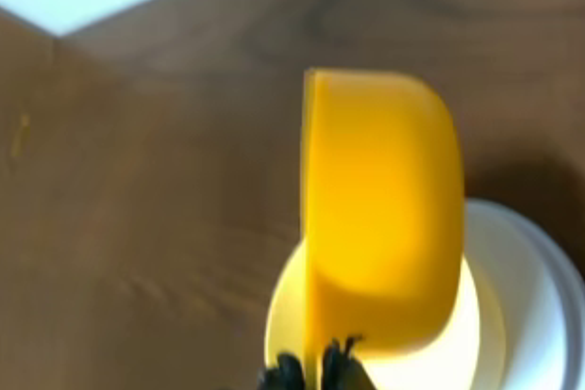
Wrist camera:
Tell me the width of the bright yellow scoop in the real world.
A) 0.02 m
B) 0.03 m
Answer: B
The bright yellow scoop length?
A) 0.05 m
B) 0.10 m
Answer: A
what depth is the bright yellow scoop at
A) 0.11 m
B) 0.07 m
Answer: A
